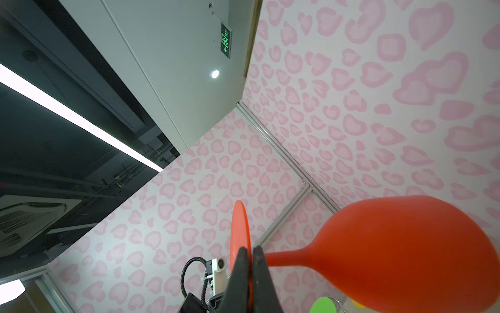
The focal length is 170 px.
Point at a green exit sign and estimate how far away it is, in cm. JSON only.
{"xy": [226, 37], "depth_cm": 185.3}
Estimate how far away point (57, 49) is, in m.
1.500
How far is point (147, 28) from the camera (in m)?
1.435
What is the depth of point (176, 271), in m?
0.739
